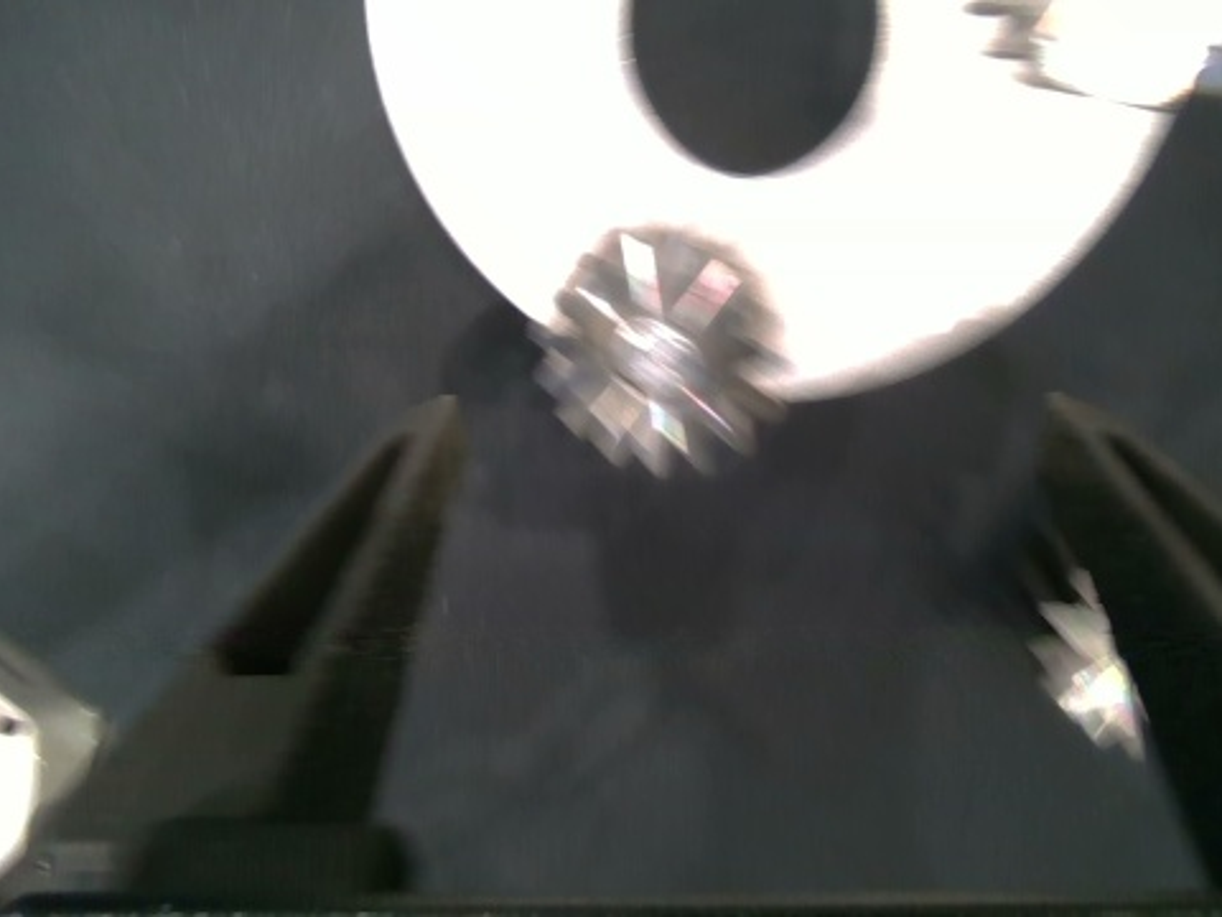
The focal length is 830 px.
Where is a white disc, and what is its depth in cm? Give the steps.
Position in the image: (907, 238)
Edges: (428, 199), (1123, 199)
Span in pixels = 1123 - 428 = 695 px
True span: about 13.4 cm
Depth = focal length * true span / span in pixels = 830 * 13.4 / 695 = 16.0 cm
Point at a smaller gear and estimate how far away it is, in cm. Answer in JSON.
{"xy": [653, 352], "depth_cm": 17.0}
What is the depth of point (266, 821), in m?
0.066
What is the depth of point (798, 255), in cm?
16.4
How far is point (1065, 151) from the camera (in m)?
0.152
